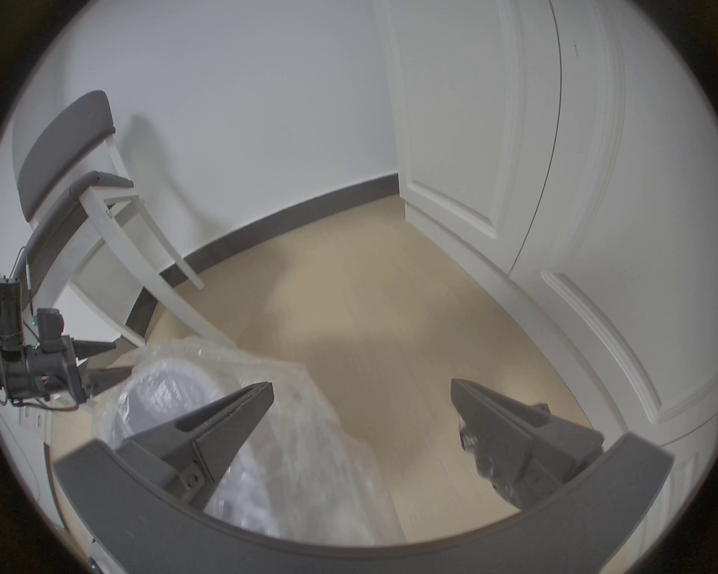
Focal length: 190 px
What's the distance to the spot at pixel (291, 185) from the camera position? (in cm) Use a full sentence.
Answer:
The distance from the camera to the spot at pixel (291, 185) is 59.7 cm.
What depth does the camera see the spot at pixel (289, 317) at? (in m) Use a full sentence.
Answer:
The range from the camera to the spot at pixel (289, 317) is 0.432 m.
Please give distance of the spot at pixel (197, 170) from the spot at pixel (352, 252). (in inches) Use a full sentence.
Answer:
Between the spot at pixel (197, 170) and the spot at pixel (352, 252), the distance is 22.5 in.
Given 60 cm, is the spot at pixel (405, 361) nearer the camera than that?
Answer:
yes
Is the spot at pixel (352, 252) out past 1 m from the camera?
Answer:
no
